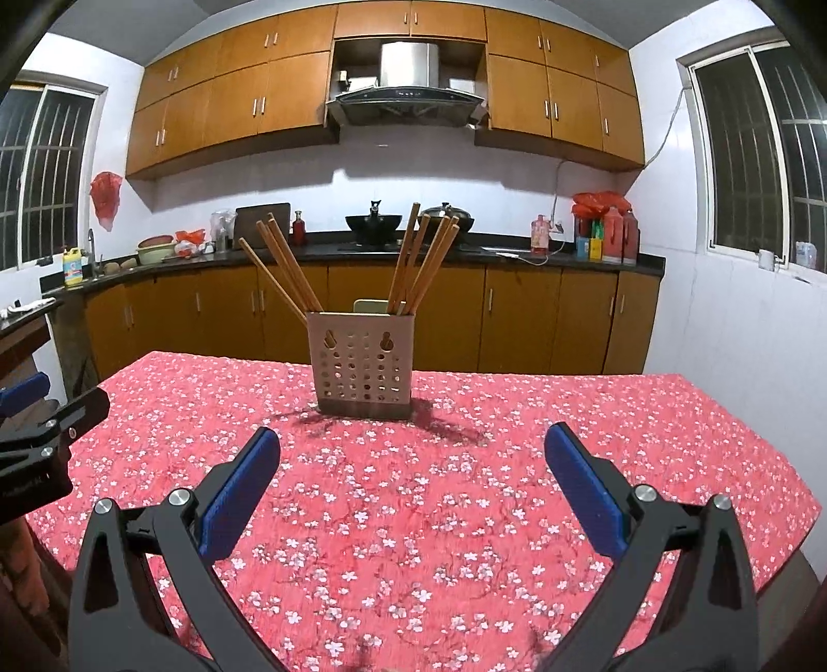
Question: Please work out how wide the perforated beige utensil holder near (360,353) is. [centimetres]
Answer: 12.7 centimetres

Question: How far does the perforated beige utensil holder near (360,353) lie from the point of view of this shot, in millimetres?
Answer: 381 millimetres

